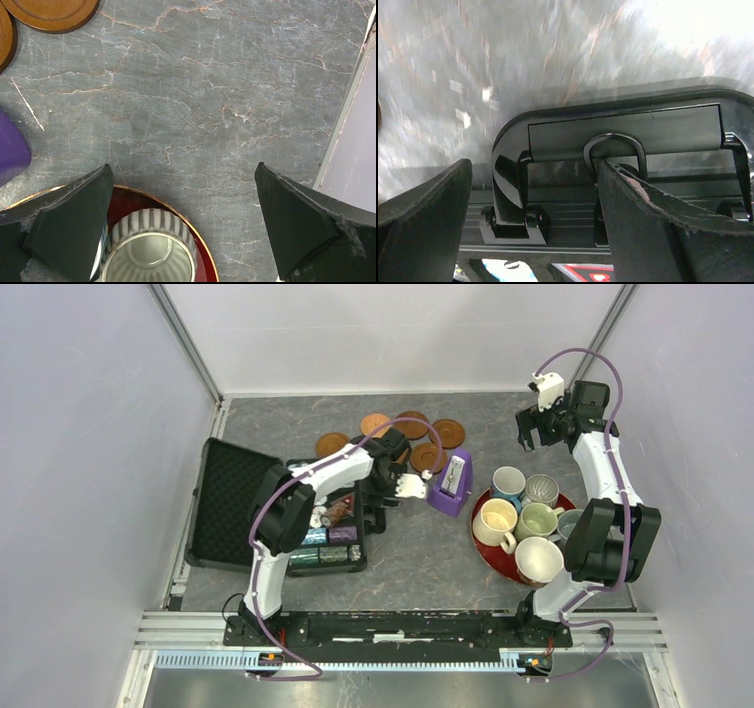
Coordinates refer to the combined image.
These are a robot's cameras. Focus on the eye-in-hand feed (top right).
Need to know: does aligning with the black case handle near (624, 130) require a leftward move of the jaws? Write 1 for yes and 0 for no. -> 0
